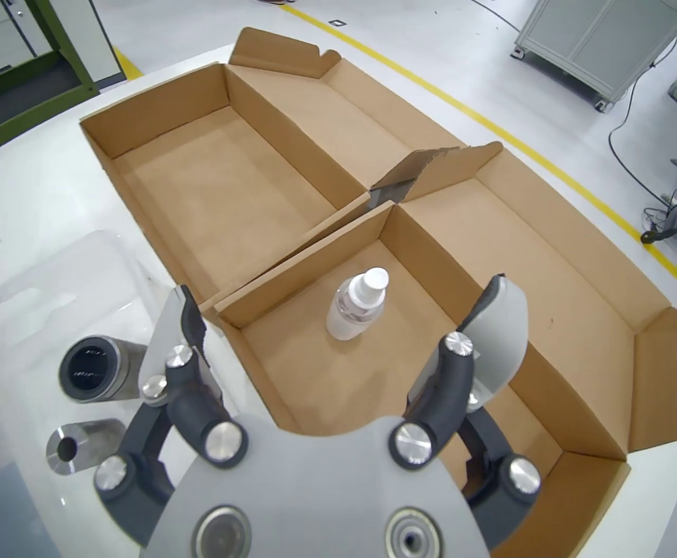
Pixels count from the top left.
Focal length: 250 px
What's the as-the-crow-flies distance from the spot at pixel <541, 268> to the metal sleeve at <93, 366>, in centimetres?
47.7 cm.
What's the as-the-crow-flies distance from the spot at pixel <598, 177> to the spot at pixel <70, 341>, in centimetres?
227.8 cm.
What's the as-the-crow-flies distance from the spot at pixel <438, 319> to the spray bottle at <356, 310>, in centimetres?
15.5 cm.
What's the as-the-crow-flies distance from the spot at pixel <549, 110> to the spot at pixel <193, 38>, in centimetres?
256.9 cm.
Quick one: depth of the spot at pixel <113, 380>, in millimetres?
187 mm.
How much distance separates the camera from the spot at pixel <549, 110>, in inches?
63.6 in.
